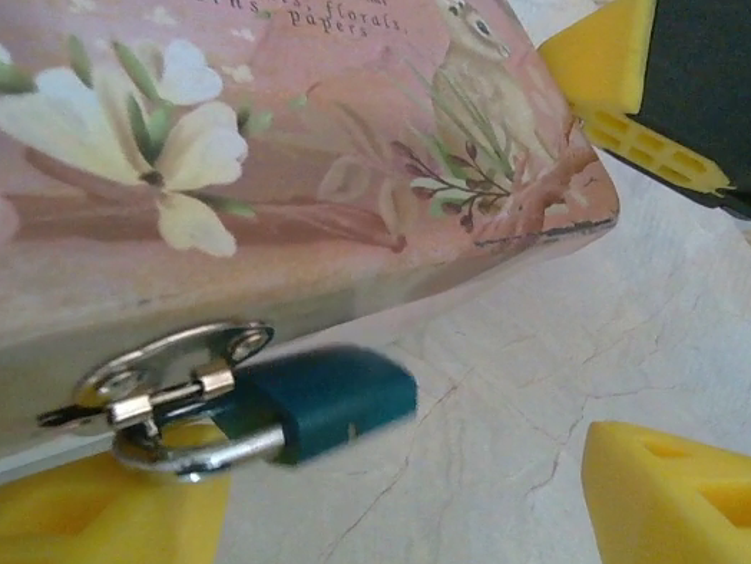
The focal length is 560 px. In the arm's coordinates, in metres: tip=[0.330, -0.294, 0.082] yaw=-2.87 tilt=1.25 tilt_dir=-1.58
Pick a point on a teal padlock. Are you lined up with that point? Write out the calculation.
Teal padlock: at (334, 403)
Where the gripper would land if it went straight down: (234, 526)
Gap right in the picture ~ -0.028 m (as if seen from straight overhead; perspective puts the point's pixel right of the landing spot)
Gap up in the picture ~ -0.006 m (as if seen from straight overhead; perspective puts the point's pixel above the landing spot)
Picture right, in the arm's axes = (cos(yaw), sin(yaw)) = (cos(-2.87), sin(-2.87)) = (-0.963, -0.268)
Picture up, in the arm's axes = (-sin(yaw), cos(yaw)) = (0.268, -0.963)
Move = gap right * picture right + gap up * picture up = -0.028 * (-0.963, -0.268) + (-0.006) * (0.268, -0.963) = (0.025, 0.013) m
New position = tip + move = (0.330, -0.294) + (0.025, 0.013) = (0.355, -0.281) m
Length of the move = sqrt(0.025**2 + 0.013**2) = 0.028 m
Lined up (within 0.02 m)? 0.028 >= 0.02, so no
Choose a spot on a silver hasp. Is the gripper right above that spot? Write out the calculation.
Silver hasp: at (165, 368)
Where the gripper would land if it went straight down: (234, 526)
Gap right in the picture ~ -0.045 m
Gap up in the picture ~ -0.004 m
Picture right, in the arm's axes = (cos(yaw), sin(yaw)) = (cos(-2.87), sin(-2.87)) = (-0.963, -0.268)
Picture up, in the arm's axes = (-sin(yaw), cos(yaw)) = (0.268, -0.963)
Move = gap right * picture right + gap up * picture up = -0.045 * (-0.963, -0.268) + (-0.004) * (0.268, -0.963) = (0.042, 0.016) m
New position = tip + move = (0.330, -0.294) + (0.042, 0.016) = (0.372, -0.278) m
Length of the move = sqrt(0.042**2 + 0.016**2) = 0.045 m
Lined up (within 0.02 m)? 0.045 >= 0.02, so no
